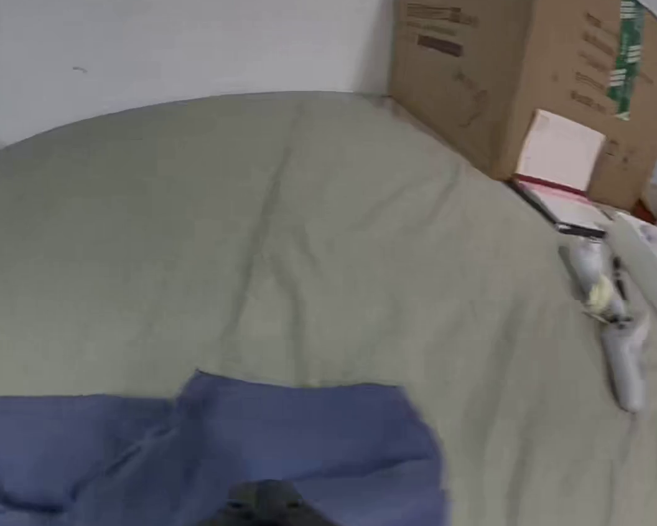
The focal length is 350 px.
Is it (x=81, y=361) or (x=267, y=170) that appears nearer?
(x=81, y=361)

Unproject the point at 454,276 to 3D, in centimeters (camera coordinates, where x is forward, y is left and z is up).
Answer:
(37.8, -13.8, -1.0)

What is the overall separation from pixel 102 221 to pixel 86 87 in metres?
0.757

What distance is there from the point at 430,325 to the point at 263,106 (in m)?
0.737

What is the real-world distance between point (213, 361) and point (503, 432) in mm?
240

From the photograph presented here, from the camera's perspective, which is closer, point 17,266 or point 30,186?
point 17,266

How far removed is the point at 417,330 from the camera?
309mm

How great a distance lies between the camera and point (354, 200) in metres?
0.477

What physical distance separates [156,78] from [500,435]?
3.703 feet

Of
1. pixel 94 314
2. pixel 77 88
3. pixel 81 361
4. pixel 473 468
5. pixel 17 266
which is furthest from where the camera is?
pixel 77 88

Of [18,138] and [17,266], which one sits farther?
[18,138]

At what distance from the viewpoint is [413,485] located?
19.2cm

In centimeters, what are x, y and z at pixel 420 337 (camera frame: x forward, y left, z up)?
(30.4, -8.3, -6.2)

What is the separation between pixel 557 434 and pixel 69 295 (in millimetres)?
486

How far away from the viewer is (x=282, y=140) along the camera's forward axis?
0.635m

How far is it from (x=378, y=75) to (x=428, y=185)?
27.02 inches

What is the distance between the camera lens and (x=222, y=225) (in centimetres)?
40.6

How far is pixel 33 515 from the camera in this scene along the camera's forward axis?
13.1 cm

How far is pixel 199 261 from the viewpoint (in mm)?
351

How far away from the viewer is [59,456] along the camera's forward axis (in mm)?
174

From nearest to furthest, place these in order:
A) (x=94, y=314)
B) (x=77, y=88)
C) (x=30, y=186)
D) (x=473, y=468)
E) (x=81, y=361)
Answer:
1. (x=473, y=468)
2. (x=81, y=361)
3. (x=94, y=314)
4. (x=30, y=186)
5. (x=77, y=88)

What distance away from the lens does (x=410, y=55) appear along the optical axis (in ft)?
2.905

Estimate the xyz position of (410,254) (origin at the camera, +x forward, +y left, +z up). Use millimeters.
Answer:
(397, -92, 12)
